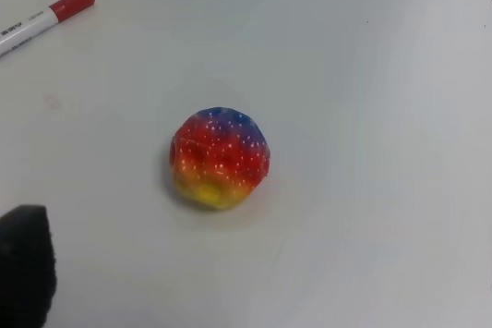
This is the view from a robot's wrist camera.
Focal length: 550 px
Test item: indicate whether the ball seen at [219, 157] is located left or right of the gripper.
left

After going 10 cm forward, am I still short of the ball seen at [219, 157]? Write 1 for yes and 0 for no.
1

